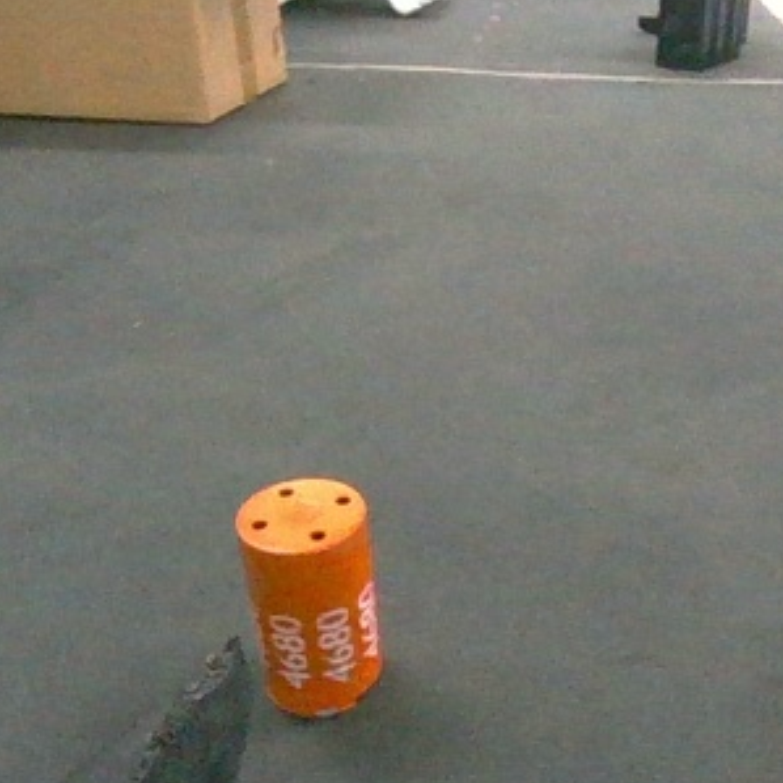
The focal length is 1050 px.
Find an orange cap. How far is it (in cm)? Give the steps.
Location: (302, 530)
Edge pixels: (294, 480), (333, 712)
Size in the image = √((333 − 294)² + (712 − 480)²) = 235 px
True size ≈ 9.0 cm
Depth = focal length × true size ÷ size in the image = 1050 × 9.0 ÷ 235 = 40.2 cm
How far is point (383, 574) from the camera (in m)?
0.474
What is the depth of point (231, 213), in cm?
92.4
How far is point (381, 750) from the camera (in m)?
0.386
